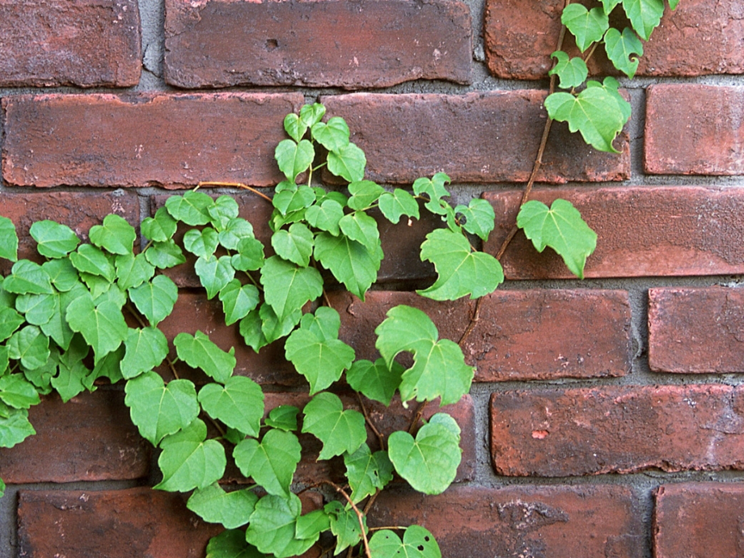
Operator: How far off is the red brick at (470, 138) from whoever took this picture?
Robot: approximately 627mm
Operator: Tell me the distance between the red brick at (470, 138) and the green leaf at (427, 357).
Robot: approximately 162mm
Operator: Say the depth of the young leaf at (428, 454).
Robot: approximately 600mm
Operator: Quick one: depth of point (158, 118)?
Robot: approximately 622mm
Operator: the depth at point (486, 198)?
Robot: approximately 632mm
